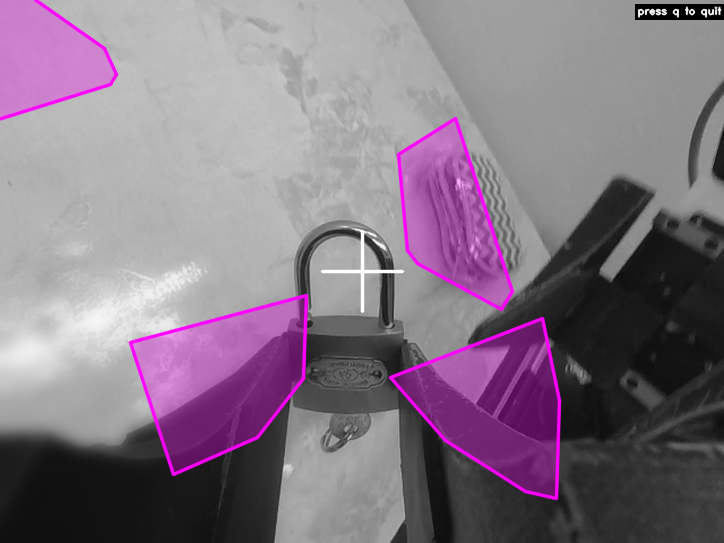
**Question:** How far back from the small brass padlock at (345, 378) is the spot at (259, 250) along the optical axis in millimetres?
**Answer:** 212 millimetres

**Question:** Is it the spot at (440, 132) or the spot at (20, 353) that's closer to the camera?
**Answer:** The spot at (20, 353)

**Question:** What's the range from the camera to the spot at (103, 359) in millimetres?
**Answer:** 263 millimetres

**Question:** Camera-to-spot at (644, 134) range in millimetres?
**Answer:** 582 millimetres

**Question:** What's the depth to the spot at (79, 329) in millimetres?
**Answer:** 260 millimetres

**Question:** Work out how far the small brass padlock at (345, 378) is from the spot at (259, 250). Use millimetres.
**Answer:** 233 millimetres

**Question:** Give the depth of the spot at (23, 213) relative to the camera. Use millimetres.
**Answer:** 259 millimetres

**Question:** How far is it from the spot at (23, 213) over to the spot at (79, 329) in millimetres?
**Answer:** 77 millimetres

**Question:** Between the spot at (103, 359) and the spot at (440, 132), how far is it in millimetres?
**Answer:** 473 millimetres

